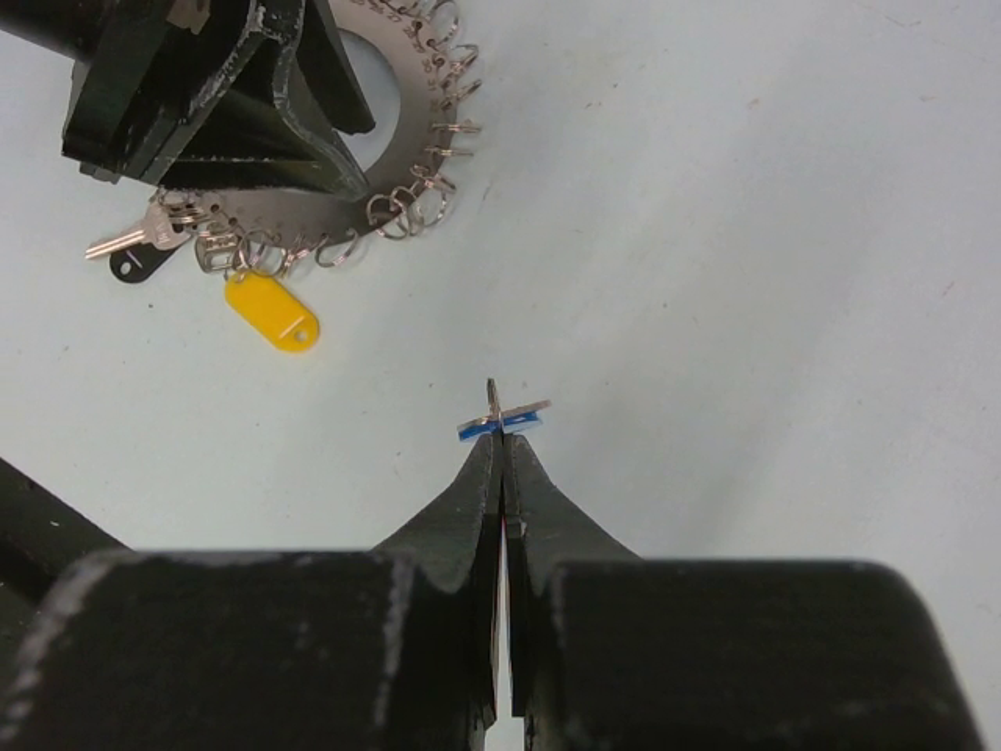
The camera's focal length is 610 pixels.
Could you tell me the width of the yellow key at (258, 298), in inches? 0.8 inches
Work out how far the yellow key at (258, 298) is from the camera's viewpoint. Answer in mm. 278 millimeters
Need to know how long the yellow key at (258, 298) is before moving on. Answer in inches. 1.9 inches
